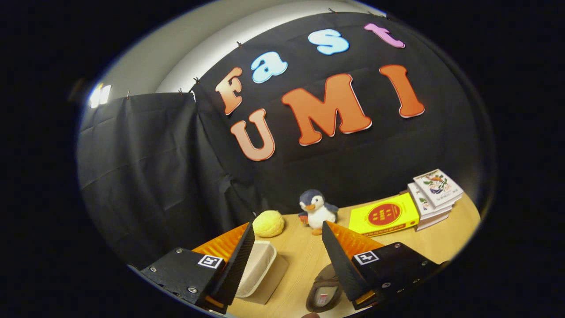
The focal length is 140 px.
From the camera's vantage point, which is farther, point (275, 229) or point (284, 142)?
point (284, 142)

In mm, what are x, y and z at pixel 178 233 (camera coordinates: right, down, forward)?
(-679, 491, 612)

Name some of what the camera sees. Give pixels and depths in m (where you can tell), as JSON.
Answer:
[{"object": "black cloth wall", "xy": [145, 176]}, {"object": "light wooden table", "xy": [305, 255], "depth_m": 0.444}]

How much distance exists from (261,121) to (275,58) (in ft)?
1.461

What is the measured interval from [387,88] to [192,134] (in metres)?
1.330

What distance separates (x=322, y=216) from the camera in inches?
21.18

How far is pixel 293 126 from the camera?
2.358 ft

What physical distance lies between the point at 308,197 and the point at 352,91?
0.556m

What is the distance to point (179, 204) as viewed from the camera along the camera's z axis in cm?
71.6

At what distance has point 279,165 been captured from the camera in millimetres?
867

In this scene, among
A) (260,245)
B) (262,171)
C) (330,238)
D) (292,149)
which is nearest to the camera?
(330,238)

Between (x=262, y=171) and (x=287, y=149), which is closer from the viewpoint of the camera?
(x=287, y=149)

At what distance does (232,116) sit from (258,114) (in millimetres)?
240

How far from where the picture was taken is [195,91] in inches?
40.56

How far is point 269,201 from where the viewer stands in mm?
1063

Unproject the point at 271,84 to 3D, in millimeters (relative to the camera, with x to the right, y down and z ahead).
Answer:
(-82, -504, 677)

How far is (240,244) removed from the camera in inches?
3.83

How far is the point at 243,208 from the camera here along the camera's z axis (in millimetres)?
1068
